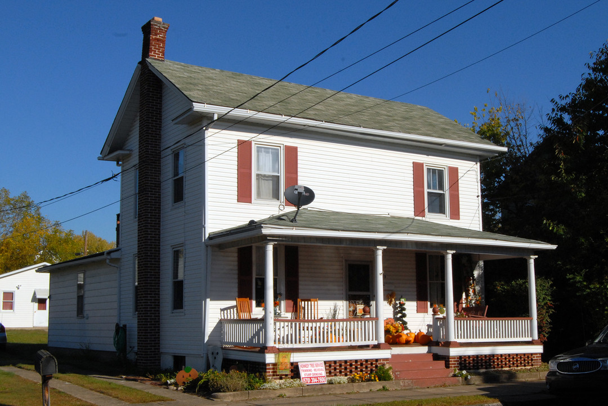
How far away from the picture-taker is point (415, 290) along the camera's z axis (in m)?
18.0

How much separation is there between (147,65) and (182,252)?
5.54 metres

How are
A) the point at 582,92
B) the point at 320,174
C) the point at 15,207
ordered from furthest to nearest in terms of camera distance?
1. the point at 15,207
2. the point at 582,92
3. the point at 320,174

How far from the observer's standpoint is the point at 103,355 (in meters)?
19.7

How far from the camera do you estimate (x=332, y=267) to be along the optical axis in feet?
55.2

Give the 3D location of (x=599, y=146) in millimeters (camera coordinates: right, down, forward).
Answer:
(9213, -1748, 20188)

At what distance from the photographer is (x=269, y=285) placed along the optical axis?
528 inches

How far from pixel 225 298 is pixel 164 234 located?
305 centimetres

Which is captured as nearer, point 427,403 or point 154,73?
point 427,403

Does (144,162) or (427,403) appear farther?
(144,162)

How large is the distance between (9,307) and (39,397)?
36304mm

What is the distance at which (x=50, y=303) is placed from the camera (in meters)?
24.3

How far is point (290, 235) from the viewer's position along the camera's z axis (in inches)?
543

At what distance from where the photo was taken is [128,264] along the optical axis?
746 inches

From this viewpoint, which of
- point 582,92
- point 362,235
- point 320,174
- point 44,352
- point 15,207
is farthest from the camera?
point 15,207

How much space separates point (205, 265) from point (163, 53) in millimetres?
7010

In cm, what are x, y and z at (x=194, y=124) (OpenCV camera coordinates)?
(-275, -197, 1627)

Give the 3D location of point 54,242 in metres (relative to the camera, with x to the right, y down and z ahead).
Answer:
(-22.78, 3.62, 59.03)

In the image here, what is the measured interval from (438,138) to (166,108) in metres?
7.69

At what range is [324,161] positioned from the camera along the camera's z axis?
17.2 meters

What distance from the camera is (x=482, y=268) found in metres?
19.5

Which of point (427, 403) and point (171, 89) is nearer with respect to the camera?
point (427, 403)

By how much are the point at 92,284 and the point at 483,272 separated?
1242 centimetres
